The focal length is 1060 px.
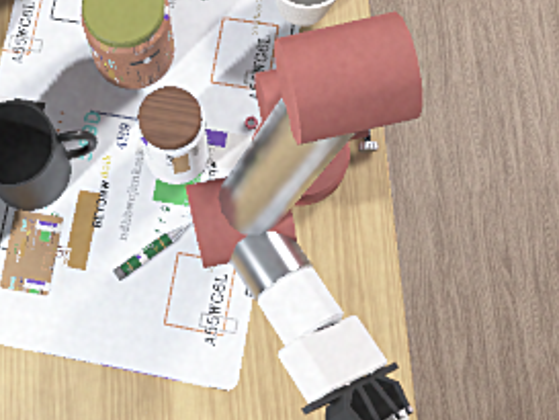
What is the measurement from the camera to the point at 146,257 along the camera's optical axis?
1089 millimetres

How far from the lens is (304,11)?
1099 mm

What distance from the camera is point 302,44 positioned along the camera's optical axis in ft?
2.387

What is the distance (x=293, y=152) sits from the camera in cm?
79.6

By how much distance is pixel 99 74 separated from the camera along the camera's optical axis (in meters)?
1.142

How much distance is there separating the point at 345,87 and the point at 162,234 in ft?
1.393

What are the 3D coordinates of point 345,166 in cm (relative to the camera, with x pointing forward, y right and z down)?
(109.7, 6.4, -4.4)

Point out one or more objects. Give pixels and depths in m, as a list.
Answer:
- jar [173,134]: 0.985 m
- mug [21,152]: 1.115 m

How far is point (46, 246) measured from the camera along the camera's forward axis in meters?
1.098

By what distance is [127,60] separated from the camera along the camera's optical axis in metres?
1.047

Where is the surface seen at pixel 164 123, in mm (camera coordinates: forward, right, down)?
(986, -107, -81)

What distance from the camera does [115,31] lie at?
1.013m
